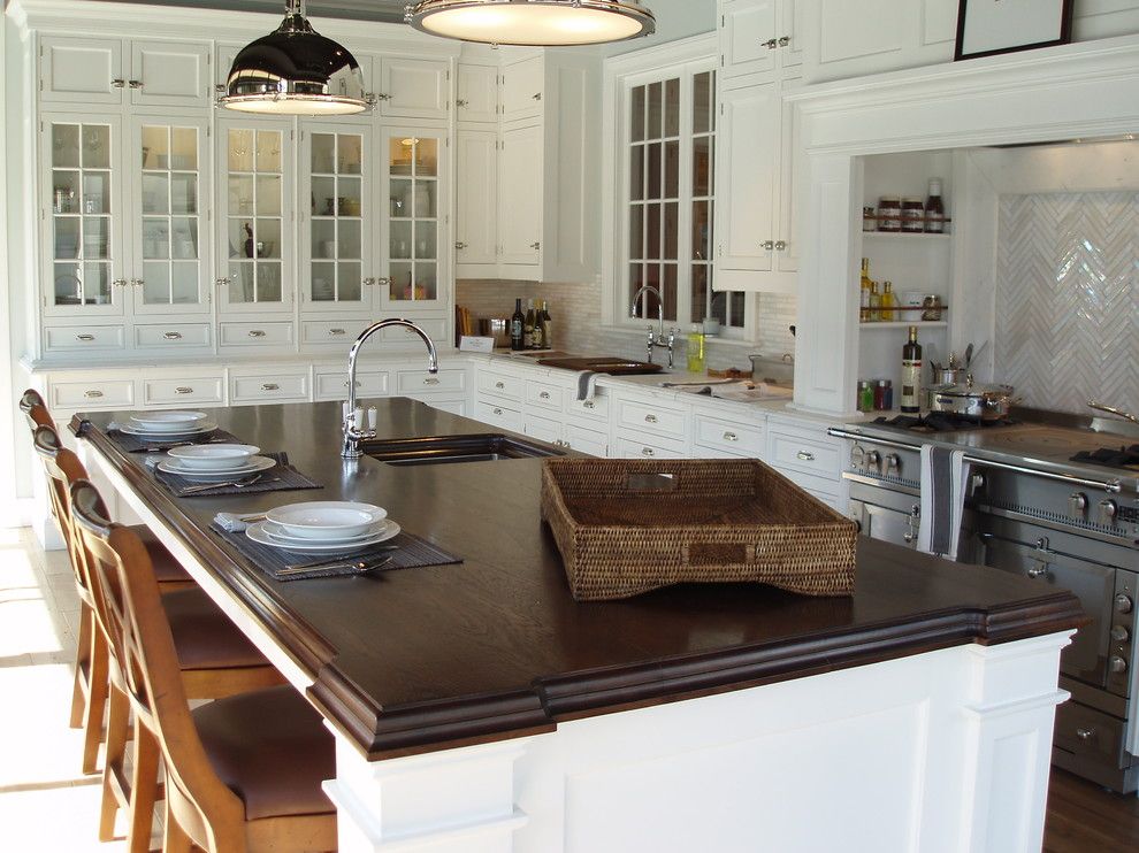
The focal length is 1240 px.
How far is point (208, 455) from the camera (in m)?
3.23
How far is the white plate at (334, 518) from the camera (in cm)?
246.5
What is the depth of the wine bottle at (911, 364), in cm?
473.0
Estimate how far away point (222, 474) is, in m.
3.18
